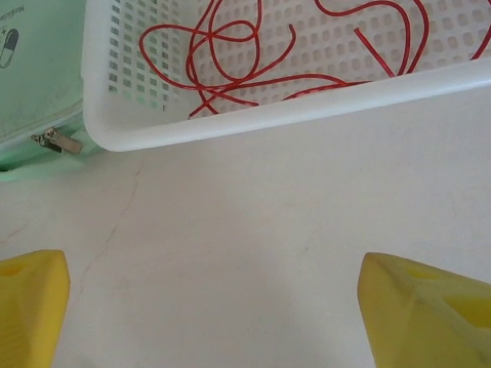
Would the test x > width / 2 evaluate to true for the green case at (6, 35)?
no
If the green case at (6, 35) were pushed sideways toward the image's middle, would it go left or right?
right
